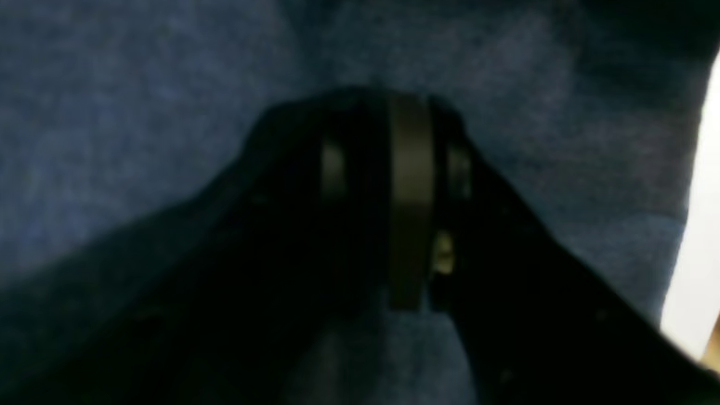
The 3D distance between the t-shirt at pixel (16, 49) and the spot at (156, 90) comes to 0.8 inches.
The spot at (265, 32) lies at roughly 3.9 inches from the camera.
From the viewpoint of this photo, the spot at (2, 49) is 3.0 inches away.
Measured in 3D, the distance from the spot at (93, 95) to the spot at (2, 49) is 0.5 inches.
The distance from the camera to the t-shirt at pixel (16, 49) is 3.1 inches.
